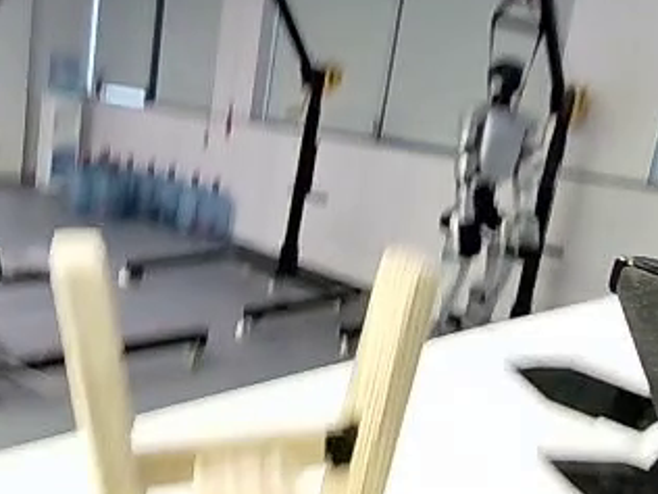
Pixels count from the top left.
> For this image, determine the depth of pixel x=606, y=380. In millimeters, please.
Maybe 307 mm.
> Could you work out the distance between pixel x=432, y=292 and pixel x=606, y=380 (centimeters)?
My estimate is 14.6 cm.
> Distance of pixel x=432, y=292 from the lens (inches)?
Around 8.3 in.
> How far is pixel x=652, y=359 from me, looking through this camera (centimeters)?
8.6 cm from the camera.
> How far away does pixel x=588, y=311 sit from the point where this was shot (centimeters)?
Somewhere near 120.9 cm.
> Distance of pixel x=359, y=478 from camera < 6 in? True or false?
false
